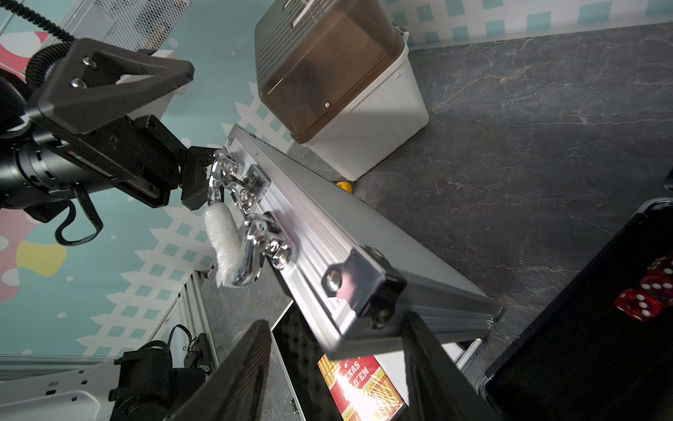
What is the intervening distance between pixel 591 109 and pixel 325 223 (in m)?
0.361

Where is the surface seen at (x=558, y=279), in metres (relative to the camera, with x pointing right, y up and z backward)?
(0.224, -0.069, -0.232)

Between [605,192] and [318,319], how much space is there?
32.2cm

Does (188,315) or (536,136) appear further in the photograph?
(188,315)

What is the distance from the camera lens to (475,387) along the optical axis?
23.1cm

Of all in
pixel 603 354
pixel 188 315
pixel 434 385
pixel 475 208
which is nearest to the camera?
pixel 434 385

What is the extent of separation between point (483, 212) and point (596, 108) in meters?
0.161

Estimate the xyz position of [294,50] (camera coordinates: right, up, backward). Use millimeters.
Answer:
(-43, 168, -277)

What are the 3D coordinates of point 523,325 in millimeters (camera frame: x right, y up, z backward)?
(190, -111, -232)

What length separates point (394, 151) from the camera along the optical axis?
0.412m

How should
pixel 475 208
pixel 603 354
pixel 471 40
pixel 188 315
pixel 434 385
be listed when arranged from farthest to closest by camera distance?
pixel 188 315, pixel 471 40, pixel 475 208, pixel 603 354, pixel 434 385

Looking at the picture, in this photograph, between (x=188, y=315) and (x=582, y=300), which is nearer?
(x=582, y=300)

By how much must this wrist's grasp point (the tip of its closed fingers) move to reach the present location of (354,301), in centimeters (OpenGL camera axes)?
(0.7, 2.1, 1.7)

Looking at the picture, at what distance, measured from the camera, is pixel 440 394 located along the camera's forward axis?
67 millimetres

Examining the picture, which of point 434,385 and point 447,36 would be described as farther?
point 447,36

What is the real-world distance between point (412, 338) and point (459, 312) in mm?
65

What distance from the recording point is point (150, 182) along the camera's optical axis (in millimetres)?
229

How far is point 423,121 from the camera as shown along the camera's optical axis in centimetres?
38.2

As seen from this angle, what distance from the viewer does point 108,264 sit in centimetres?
55.4

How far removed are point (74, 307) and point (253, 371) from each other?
0.763 m

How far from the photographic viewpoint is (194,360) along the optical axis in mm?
487

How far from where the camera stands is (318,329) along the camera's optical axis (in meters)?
0.084

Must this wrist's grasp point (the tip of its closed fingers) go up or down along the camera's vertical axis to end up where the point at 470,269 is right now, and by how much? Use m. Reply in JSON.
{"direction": "down", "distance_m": 0.021}

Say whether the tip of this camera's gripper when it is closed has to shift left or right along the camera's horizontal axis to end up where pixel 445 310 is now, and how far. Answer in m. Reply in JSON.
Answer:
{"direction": "right", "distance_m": 0.057}

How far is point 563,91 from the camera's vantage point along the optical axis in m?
0.295

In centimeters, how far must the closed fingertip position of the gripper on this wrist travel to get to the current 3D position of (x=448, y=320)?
7.2

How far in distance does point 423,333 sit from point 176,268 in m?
0.742
